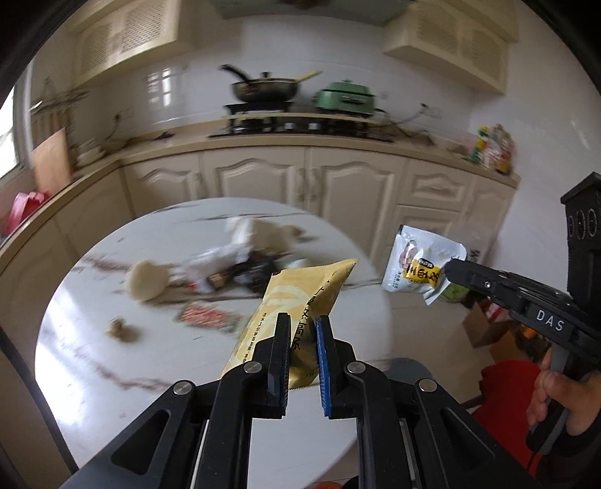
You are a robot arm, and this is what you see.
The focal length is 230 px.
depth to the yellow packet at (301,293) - 141 millimeters
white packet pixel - (417,263)
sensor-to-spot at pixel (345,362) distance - 85 millimeters
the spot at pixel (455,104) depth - 1084 millimeters
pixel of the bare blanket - not in frame
